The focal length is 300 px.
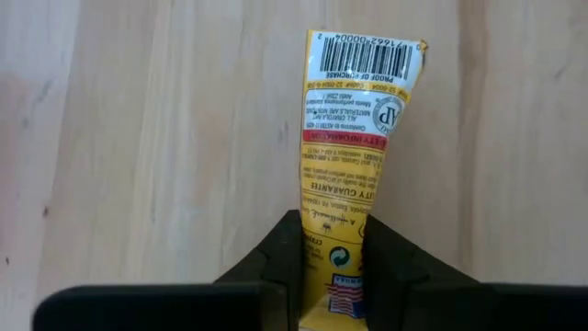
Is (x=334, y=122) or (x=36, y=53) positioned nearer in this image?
(x=334, y=122)

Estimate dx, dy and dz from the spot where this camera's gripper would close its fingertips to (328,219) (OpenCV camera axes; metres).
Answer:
(-0.001, -0.005, -0.027)

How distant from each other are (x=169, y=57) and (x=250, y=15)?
44mm

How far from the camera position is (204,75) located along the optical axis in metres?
0.139

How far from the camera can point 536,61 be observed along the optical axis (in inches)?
4.44

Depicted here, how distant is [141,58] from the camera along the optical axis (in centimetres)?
14.6

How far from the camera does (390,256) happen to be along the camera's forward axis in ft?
0.232

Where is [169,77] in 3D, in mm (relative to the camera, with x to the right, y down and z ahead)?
(-61, -44, 142)

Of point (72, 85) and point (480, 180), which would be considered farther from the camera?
point (72, 85)

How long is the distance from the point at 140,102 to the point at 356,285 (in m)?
0.129

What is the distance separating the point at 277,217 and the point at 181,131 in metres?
0.060

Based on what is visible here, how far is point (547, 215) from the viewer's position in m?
0.108

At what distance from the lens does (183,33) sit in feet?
0.469

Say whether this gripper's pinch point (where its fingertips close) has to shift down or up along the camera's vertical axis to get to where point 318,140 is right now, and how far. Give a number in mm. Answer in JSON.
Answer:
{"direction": "up", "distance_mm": 27}

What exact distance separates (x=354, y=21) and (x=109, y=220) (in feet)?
0.479

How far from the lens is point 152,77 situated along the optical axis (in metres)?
0.144

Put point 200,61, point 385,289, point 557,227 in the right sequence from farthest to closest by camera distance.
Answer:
point 200,61
point 557,227
point 385,289

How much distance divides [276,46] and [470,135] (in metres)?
0.090

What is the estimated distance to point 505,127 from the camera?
11.3cm

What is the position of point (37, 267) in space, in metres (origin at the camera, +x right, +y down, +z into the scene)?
(-0.131, 0.049, 0.149)

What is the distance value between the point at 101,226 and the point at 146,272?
33 mm

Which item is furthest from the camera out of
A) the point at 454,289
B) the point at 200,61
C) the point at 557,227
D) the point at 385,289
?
the point at 200,61

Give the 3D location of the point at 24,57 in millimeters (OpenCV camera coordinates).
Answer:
(-148, -61, 160)

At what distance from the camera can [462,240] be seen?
4.45 inches

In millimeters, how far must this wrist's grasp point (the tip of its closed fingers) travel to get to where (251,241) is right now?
38

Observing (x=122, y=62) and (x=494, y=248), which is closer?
(x=494, y=248)

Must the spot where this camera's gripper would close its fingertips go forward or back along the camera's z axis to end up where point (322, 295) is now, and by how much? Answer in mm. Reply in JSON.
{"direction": "back", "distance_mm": 26}
